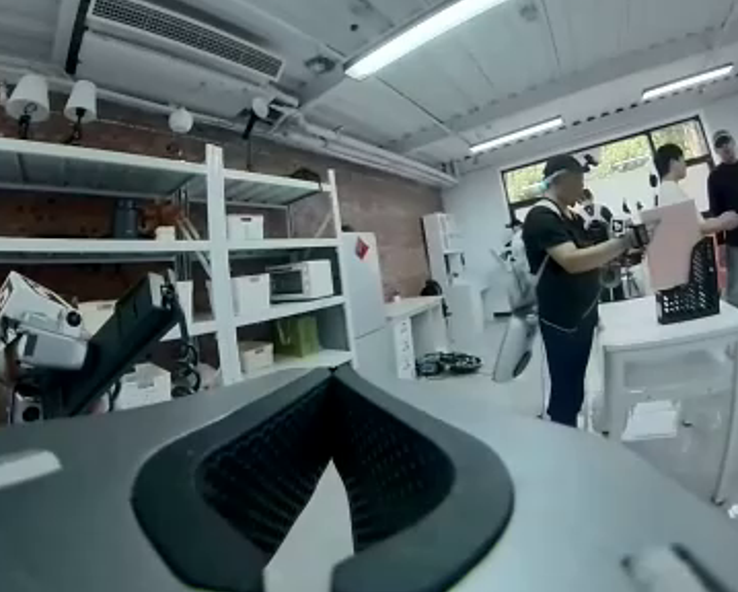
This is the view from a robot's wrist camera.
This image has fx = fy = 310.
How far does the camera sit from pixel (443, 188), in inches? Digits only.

216.6

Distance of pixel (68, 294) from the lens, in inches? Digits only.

54.6

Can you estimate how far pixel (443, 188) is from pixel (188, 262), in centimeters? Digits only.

477.8

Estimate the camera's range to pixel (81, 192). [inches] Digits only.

53.8

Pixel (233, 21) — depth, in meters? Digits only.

1.386

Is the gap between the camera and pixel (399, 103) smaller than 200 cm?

No.

